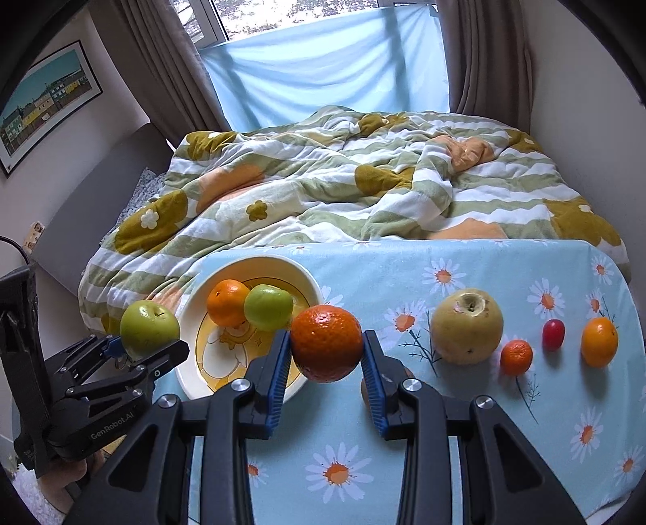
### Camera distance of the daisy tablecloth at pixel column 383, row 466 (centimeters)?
17.2

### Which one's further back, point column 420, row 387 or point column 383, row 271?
point column 383, row 271

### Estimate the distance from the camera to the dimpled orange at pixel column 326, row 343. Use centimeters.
10.0

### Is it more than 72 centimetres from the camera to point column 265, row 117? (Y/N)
Y.

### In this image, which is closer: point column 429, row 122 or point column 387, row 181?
point column 387, row 181

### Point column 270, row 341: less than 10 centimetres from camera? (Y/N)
N.

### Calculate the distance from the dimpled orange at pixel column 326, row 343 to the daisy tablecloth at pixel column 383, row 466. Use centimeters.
17.0

